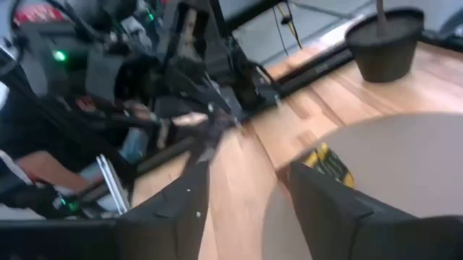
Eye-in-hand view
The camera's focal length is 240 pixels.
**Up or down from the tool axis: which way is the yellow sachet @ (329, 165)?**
Down.

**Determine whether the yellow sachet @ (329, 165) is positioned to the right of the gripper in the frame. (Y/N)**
Y.

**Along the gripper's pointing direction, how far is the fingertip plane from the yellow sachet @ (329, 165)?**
Approx. 16.7 centimeters.

